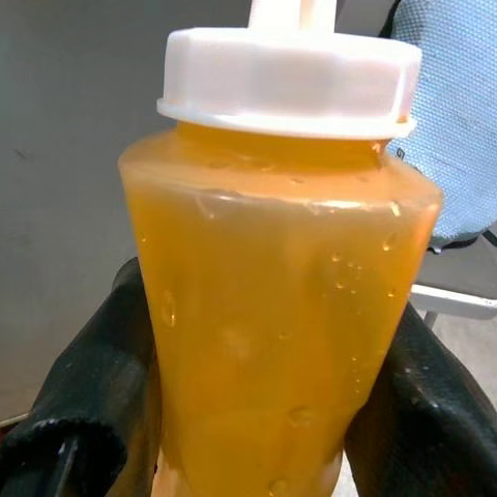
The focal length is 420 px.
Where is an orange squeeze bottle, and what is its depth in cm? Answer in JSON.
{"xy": [278, 300], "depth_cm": 5.5}
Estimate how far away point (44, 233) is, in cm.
30.8
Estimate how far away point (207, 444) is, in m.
0.07
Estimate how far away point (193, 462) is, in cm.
7.1
